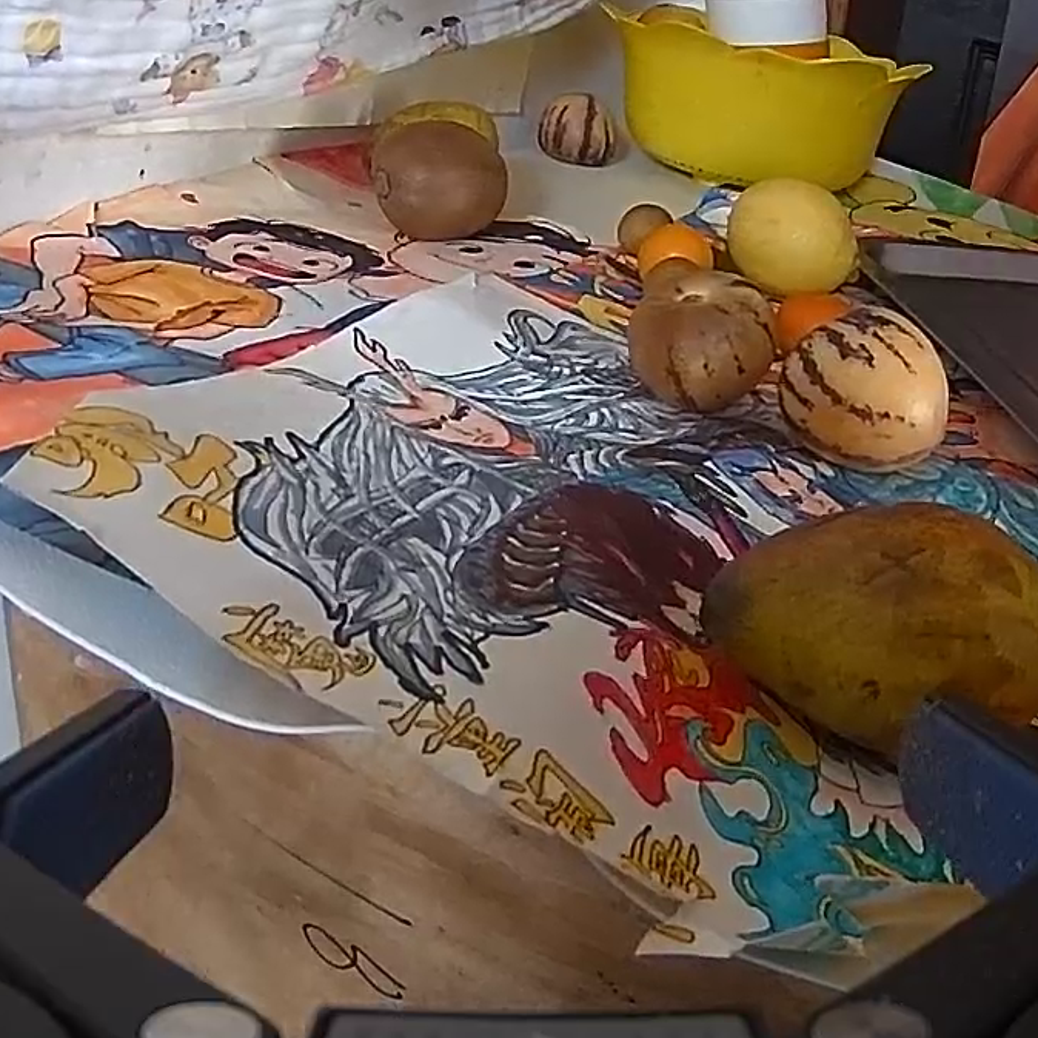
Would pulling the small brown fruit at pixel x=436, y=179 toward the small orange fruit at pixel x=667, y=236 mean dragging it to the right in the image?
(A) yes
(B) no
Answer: A
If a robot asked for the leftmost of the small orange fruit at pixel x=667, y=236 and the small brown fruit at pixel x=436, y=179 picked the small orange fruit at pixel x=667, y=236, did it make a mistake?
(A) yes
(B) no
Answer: A
